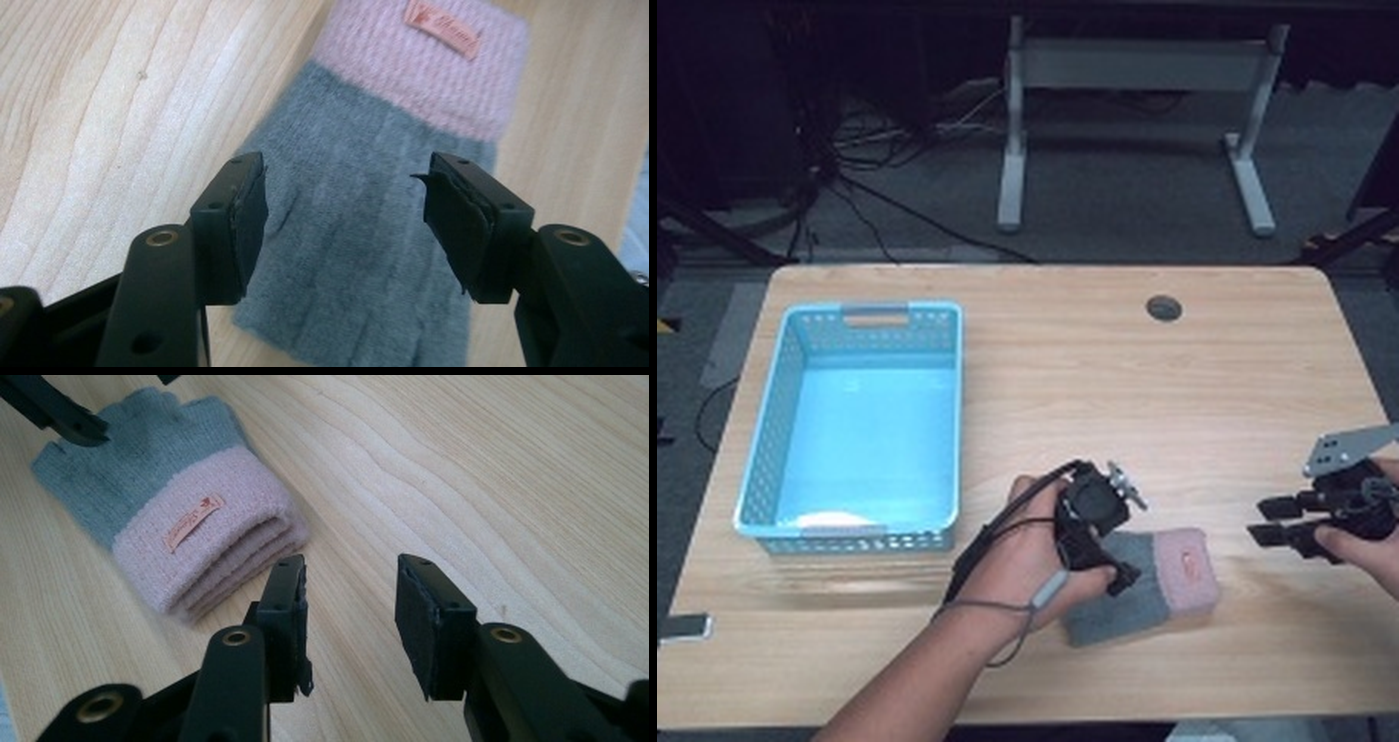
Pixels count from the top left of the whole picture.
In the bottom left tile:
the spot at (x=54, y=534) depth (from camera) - 19.6 cm
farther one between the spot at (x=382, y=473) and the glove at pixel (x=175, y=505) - The spot at (x=382, y=473)
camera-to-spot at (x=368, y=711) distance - 14.3 cm
